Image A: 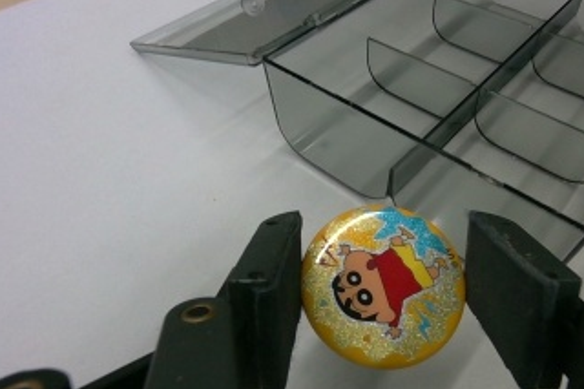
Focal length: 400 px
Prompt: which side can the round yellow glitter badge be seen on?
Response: right

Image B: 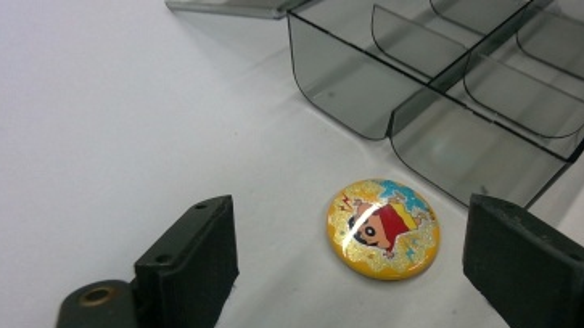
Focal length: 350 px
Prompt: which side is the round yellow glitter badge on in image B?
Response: right

